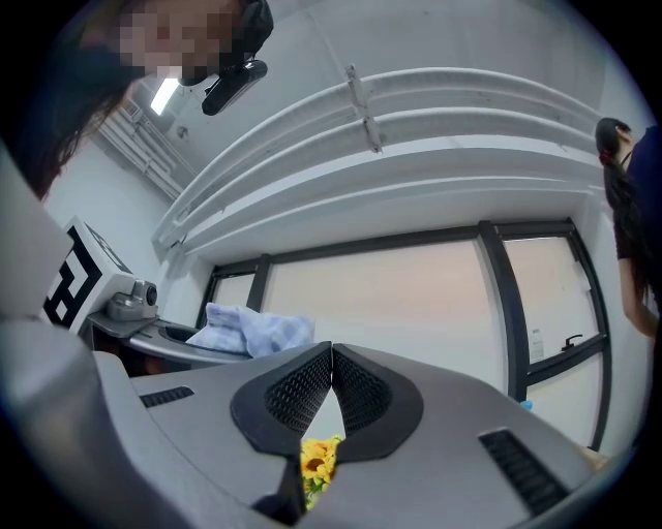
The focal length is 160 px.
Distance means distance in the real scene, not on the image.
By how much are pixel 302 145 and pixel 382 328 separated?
3.443 ft

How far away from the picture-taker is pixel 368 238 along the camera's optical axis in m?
1.006

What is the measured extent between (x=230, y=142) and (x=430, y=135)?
2.282 metres

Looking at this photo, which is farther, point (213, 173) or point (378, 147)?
point (213, 173)

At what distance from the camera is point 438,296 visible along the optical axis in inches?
29.40

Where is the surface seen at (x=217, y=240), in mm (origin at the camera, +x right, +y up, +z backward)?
(-1112, 237, -1306)

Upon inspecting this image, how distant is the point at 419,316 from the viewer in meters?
0.744

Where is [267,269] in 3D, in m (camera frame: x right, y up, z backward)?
(-0.559, -0.038, -1.280)

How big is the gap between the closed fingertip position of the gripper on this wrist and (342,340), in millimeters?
829

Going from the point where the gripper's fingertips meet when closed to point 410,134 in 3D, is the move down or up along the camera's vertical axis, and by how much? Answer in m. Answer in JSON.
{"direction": "up", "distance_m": 0.670}

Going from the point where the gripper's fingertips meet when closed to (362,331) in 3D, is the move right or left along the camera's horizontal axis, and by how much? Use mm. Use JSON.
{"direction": "right", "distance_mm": 173}

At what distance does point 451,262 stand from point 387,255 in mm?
390

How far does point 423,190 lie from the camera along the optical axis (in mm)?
680

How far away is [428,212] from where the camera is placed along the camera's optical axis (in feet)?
2.465

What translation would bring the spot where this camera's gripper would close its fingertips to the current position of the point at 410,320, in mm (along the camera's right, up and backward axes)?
(416, -245, -647)

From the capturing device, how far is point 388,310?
2.690ft

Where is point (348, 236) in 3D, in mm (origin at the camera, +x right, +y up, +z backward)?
(100, 187, -1004)

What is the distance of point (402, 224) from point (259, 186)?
0.922m

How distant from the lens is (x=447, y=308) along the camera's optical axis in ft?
2.303

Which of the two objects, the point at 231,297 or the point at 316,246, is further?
the point at 231,297

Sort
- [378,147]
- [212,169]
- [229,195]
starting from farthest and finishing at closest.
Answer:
[229,195] → [212,169] → [378,147]

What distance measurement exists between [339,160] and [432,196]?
1.789 feet

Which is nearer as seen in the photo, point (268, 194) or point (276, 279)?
point (268, 194)

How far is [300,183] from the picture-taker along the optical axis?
89.5cm

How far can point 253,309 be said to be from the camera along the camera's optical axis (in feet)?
3.669

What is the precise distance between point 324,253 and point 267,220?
48.6 centimetres

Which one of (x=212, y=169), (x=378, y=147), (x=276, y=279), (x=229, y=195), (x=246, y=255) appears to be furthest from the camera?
(x=246, y=255)
